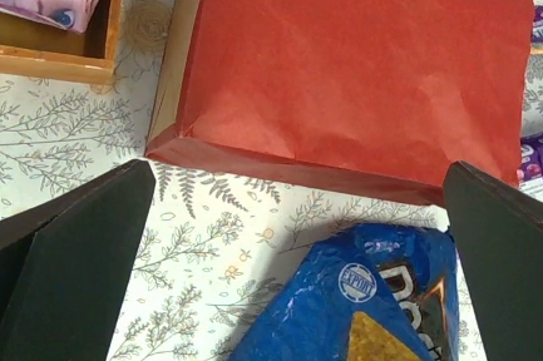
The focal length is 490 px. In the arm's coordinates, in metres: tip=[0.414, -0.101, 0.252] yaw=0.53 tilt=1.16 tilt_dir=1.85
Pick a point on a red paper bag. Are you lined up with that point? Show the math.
Red paper bag: at (351, 28)
Going straight down, the gripper lands at: (189, 189)
Error right in the picture ≈ 0.097 m
Error up in the picture ≈ 0.102 m
Picture right, in the arm's axes = (cos(yaw), sin(yaw)) = (cos(0.53), sin(0.53)) = (0.863, 0.506)
Picture up, in the arm's axes = (-sin(yaw), cos(yaw)) = (-0.506, 0.863)
Move = error right * picture right + error up * picture up = 0.097 * (0.863, 0.506) + 0.102 * (-0.506, 0.863) = (0.032, 0.137) m
Target = tip + move = (0.414, -0.101) + (0.032, 0.137) = (0.446, 0.036) m
Distance to move = sqrt(0.032^2 + 0.137^2) = 0.141 m
Lined up (within 0.02 m)? 0.141 >= 0.02, so no
